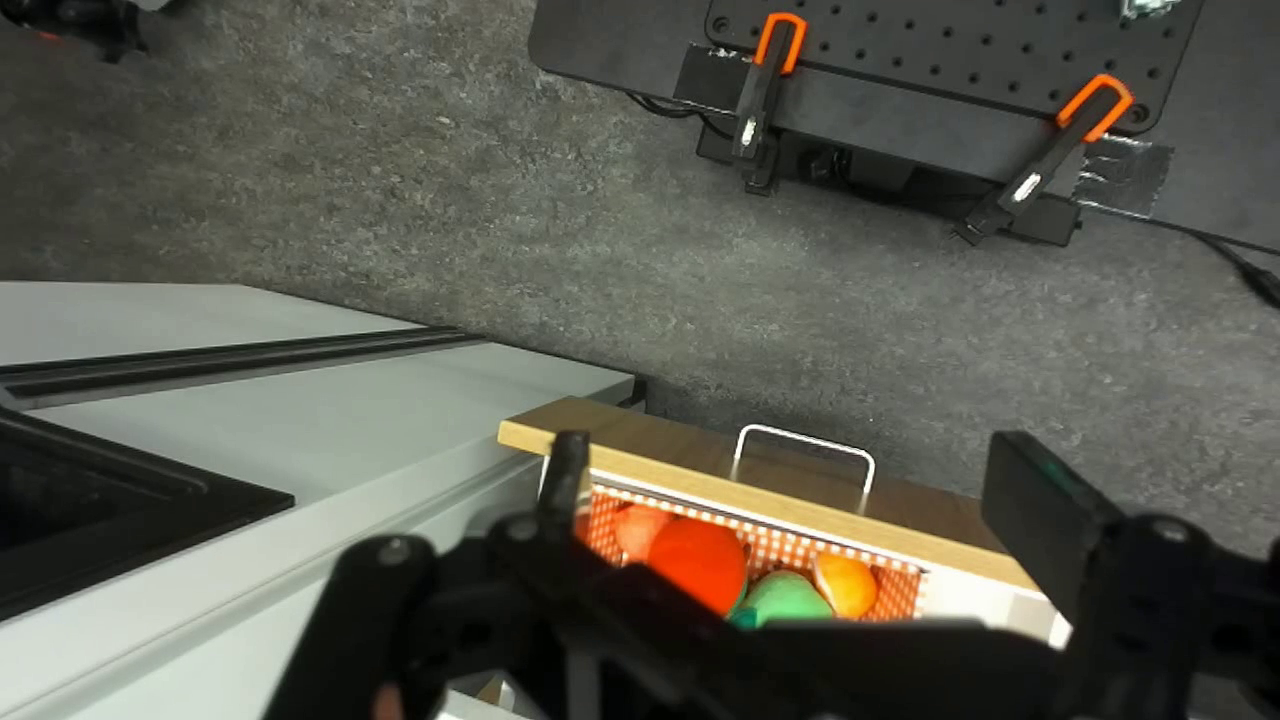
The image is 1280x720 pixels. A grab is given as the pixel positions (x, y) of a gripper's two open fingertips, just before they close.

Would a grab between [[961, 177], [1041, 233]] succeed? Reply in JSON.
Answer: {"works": false, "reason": "off_balance"}

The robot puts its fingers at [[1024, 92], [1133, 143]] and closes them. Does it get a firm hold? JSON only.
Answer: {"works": true}

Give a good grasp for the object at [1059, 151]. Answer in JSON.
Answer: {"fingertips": [[1034, 131], [1084, 162]]}

